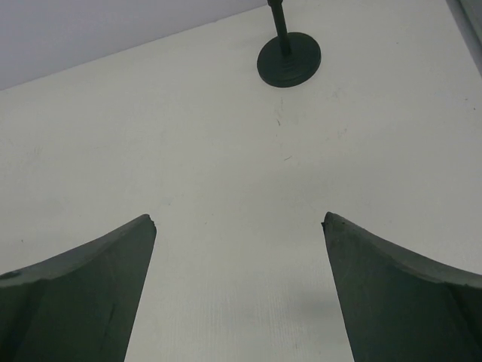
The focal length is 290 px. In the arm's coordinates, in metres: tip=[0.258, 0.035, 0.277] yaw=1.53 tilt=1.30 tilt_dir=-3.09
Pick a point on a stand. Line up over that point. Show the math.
Stand: pixel (289, 63)
Going straight down, the gripper lands at: (302, 274)
Error right in the image ≈ 0.007 m, ignoring height (the point only appears left of the landing spot because of the viewpoint)
Error up in the image ≈ 0.345 m
Image right, in the arm's axes = (cos(yaw), sin(yaw)) = (cos(1.53), sin(1.53)) = (0.041, 0.999)
Image up, in the arm's axes = (-sin(yaw), cos(yaw)) = (-0.999, 0.041)
Move = error right * image right + error up * image up = 0.007 * (0.041, 0.999) + 0.345 * (-0.999, 0.041) = (-0.344, 0.021) m
Target = tip + move = (0.258, 0.035) + (-0.344, 0.021) = (-0.086, 0.056) m
Distance to move = sqrt((-0.344)^2 + 0.021^2) = 0.345 m
Lined up already (within 0.02 m)? 0.345 >= 0.02, so no
